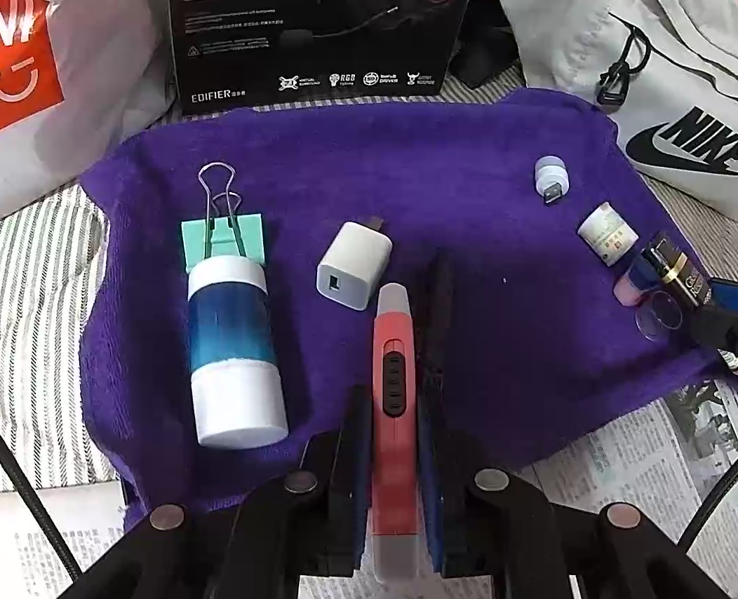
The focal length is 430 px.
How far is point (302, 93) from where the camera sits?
0.956 ft

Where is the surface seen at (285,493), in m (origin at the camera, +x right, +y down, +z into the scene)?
(-0.016, 0.036, 0.074)

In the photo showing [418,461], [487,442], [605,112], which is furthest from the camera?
[605,112]

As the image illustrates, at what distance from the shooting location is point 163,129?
0.21 meters

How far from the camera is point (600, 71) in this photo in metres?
0.25

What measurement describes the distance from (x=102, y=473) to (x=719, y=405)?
35.3cm

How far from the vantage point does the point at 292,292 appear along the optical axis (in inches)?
8.19

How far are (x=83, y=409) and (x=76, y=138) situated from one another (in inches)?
6.49

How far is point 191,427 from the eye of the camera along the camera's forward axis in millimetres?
161

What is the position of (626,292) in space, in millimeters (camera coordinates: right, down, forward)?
(152, -4, 223)

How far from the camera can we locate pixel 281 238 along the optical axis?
0.23 m

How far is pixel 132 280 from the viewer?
171 millimetres

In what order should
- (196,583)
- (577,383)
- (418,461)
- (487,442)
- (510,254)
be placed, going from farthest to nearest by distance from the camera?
1. (510,254)
2. (577,383)
3. (487,442)
4. (418,461)
5. (196,583)

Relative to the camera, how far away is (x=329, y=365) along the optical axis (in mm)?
192

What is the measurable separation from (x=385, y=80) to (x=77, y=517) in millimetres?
342

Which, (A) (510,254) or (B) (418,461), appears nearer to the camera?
(B) (418,461)

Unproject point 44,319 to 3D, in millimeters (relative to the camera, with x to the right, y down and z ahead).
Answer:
(-176, 12, 185)

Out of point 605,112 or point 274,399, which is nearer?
point 274,399

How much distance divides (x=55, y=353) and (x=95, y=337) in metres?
0.06

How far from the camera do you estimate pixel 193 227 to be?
196 mm

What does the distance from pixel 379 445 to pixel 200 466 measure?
0.290 feet

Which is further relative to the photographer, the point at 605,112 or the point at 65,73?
the point at 605,112

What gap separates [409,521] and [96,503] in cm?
14.2
